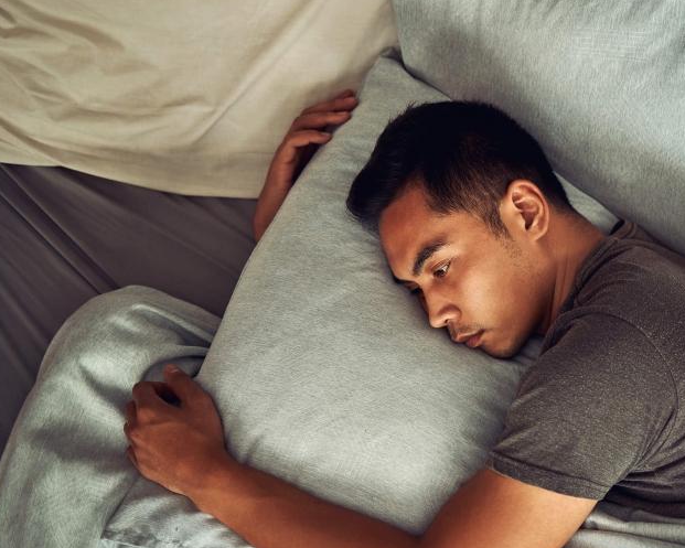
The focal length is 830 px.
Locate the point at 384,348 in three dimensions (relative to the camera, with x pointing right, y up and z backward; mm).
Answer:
(55, -99, -1096)

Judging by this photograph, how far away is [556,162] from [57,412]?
82 cm

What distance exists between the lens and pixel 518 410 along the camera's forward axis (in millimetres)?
944

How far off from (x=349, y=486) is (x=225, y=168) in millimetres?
747

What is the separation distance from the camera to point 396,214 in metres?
1.19

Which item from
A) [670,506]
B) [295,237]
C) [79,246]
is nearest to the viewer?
[670,506]

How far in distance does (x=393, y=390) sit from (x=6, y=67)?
40.6 inches

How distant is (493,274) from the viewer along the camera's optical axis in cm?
112

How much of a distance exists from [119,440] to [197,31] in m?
0.76

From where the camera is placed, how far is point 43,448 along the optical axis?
113 cm

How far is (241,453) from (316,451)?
109mm

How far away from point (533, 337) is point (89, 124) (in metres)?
0.92

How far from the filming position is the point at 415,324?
1.14m

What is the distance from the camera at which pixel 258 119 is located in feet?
5.09

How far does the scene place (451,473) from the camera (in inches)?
40.4

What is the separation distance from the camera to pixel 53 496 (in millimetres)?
1097

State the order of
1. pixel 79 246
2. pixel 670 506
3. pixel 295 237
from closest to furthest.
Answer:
1. pixel 670 506
2. pixel 295 237
3. pixel 79 246

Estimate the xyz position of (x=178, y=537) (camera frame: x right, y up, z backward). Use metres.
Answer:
(-0.21, -0.33, -1.04)

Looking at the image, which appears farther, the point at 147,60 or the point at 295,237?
the point at 147,60

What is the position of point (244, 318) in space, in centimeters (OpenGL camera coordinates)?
(-14, -6, -117)

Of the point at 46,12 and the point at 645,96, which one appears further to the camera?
the point at 46,12

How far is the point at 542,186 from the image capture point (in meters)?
1.22

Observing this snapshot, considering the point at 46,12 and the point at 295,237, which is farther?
the point at 46,12
